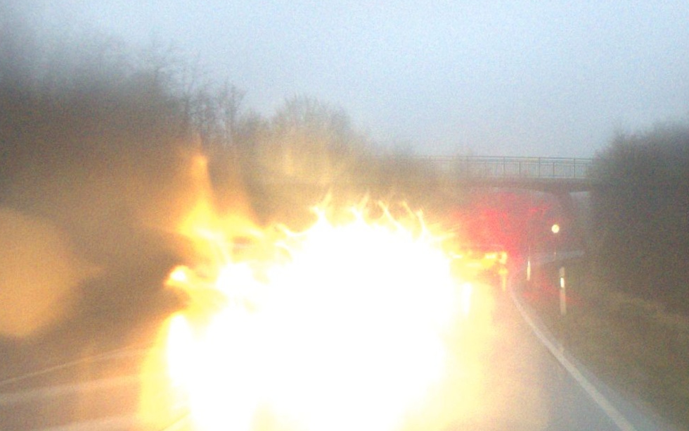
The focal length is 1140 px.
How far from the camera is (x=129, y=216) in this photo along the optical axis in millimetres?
46102

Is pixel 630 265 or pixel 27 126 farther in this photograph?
pixel 630 265

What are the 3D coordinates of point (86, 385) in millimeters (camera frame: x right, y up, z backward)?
(-2710, -1711, -12312)

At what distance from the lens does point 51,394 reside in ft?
39.3

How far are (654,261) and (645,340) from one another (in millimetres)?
22450

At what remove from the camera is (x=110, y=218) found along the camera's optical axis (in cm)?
4576

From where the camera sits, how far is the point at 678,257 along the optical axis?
125 ft

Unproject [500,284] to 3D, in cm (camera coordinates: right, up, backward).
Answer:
(517, -216, -3720)

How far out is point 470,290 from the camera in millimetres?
37368

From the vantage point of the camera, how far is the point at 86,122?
145ft

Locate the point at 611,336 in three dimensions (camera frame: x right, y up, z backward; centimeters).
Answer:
(472, -204, -1973)

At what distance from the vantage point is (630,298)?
31408 mm

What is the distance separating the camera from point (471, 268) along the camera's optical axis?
3720cm

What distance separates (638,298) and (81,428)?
23905 mm

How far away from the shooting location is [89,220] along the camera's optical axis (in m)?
42.4

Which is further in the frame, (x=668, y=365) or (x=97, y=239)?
(x=97, y=239)

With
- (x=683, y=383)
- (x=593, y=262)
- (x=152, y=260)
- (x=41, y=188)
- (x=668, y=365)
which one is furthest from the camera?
(x=152, y=260)

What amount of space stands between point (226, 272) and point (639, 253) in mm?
21967

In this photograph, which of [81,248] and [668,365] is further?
[81,248]

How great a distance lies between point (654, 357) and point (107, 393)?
24.2ft

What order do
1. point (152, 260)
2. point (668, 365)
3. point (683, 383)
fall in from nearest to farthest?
point (683, 383), point (668, 365), point (152, 260)

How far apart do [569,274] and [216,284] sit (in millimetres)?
8439

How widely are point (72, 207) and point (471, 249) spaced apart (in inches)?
566
